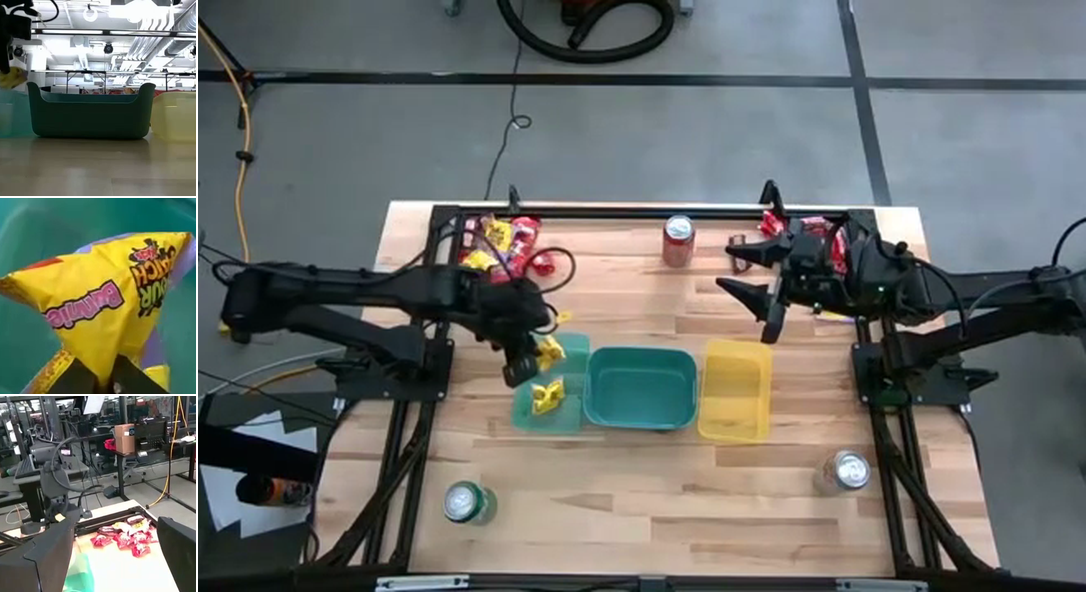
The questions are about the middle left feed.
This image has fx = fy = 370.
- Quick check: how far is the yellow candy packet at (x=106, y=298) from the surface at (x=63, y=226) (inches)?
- 5.4 in.
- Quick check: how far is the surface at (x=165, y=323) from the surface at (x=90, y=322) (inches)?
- 6.1 in.
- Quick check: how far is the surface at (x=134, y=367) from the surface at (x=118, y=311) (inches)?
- 0.6 in.
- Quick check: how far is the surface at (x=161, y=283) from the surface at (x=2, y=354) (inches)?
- 5.4 in.
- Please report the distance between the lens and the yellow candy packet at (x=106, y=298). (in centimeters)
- 9.7 cm.
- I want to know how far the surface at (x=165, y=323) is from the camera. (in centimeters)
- 24.3 cm.
